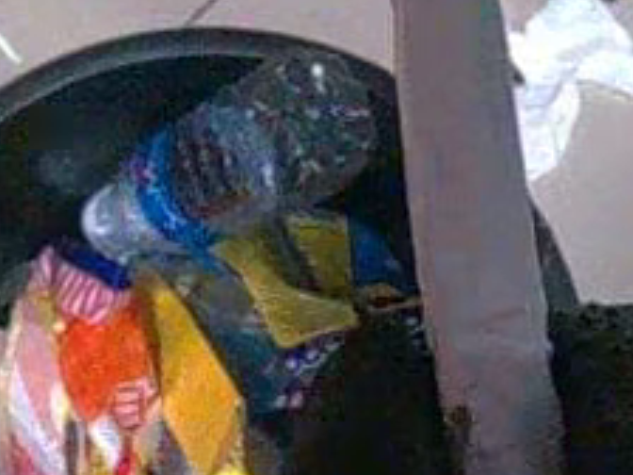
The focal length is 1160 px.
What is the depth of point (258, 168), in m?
0.391
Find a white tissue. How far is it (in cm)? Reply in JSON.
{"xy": [575, 43], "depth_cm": 66.2}
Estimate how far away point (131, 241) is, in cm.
43.9
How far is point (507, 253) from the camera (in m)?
0.094
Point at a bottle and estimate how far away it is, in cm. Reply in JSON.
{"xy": [281, 142], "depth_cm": 38.8}
